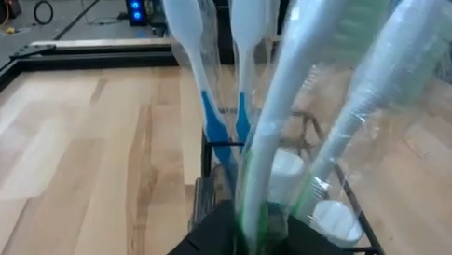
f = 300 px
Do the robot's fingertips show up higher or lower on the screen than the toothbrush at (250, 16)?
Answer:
lower
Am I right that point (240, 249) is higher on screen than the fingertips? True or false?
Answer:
false
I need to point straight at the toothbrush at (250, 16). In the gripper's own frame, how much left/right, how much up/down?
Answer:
0.2cm right and 6.8cm up
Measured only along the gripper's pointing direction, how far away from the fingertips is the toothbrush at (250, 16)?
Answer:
3.4cm
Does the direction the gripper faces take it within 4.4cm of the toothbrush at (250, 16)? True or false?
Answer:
false
